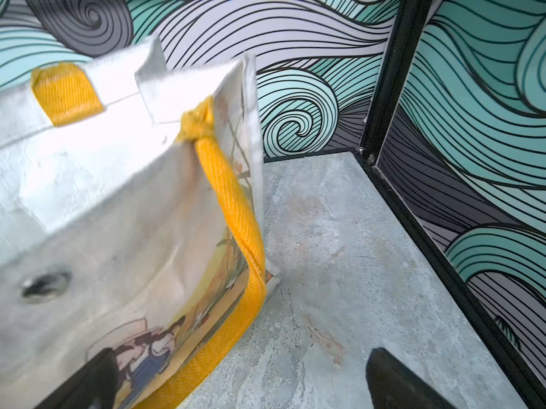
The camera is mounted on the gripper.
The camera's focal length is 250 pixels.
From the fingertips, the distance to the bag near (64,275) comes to 0.068m.
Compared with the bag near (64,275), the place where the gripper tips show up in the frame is lower.
